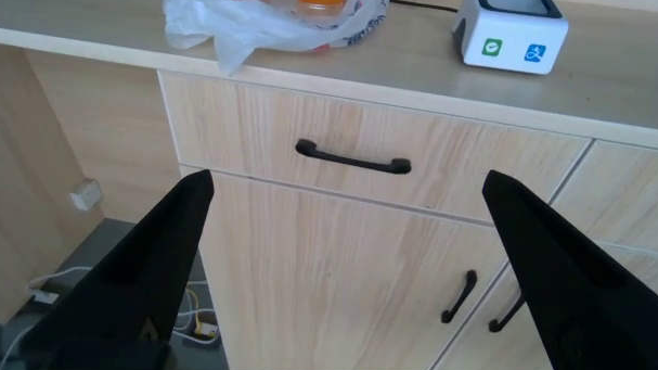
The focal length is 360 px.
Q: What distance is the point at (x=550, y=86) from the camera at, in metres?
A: approximately 0.402 m
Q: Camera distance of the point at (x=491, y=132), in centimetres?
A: approximately 37.8 cm
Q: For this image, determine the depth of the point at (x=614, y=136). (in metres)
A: approximately 0.356 m
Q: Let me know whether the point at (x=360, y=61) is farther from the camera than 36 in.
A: no
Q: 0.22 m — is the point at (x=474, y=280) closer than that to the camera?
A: no
